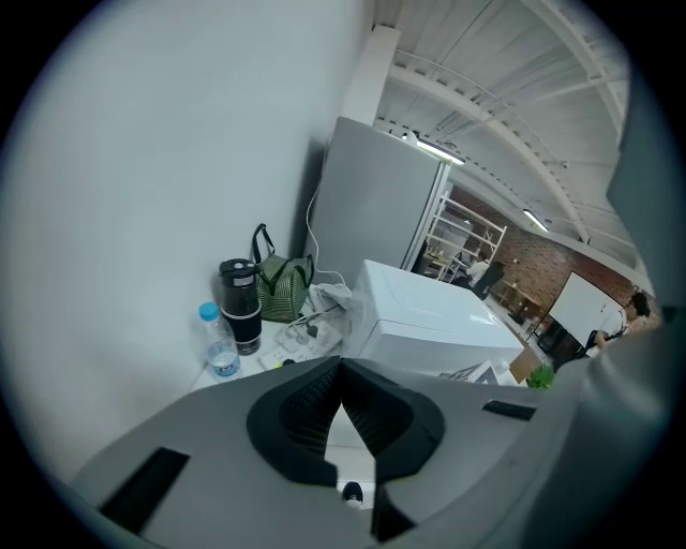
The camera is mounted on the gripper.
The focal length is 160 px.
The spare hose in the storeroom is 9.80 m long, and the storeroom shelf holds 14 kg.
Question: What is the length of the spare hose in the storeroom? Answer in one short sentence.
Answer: The spare hose is 9.80 m long.

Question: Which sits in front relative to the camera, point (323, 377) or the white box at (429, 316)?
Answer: point (323, 377)

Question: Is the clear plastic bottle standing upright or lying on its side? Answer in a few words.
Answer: Standing upright

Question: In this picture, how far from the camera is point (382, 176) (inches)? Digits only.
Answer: 24.6

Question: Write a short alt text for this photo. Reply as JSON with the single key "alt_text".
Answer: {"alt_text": "Fisheye view past a gripper of a counter against a white wall, with bottles, a bag and a white appliance, and an open room behind"}

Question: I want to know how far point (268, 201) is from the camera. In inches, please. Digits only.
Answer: 18.0

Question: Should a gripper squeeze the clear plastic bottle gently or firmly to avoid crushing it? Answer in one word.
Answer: Gently

